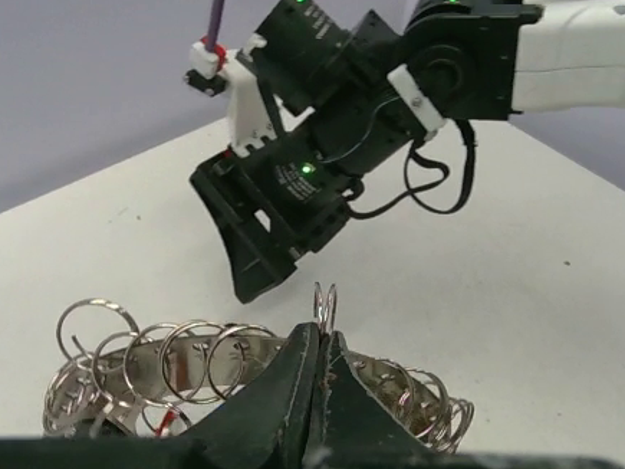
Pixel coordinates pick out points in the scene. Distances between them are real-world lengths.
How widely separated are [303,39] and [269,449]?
29.4 centimetres

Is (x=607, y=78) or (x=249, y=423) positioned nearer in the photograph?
(x=249, y=423)

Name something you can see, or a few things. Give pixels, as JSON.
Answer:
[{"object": "keyring", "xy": [154, 363]}]

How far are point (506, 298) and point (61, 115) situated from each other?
0.519 metres

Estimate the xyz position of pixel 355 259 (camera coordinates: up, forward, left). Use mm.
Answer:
(-28, 619, -48)

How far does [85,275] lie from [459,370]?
0.381m

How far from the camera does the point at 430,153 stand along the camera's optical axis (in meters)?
0.762

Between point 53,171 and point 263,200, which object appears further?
point 53,171

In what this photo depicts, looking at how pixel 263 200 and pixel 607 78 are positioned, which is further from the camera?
pixel 263 200

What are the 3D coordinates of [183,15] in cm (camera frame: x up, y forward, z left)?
(24.7, 66.4, 14.6)

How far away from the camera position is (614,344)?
0.565m

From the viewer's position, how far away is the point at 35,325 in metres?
0.527

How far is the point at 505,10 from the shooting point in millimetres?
280

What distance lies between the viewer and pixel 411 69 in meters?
0.299

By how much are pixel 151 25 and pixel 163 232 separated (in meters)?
0.228

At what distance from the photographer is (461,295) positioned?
0.596 metres

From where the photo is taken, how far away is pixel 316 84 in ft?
1.102

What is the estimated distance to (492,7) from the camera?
0.283 metres
